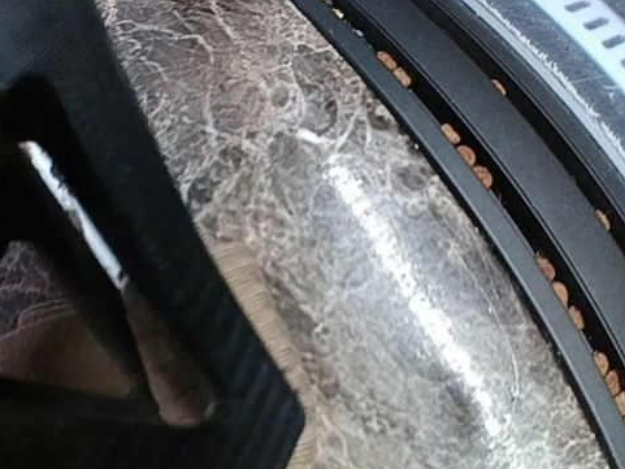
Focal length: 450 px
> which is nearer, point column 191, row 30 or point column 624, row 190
point column 624, row 190
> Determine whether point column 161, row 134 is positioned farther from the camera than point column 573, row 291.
yes
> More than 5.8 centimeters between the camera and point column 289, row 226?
yes
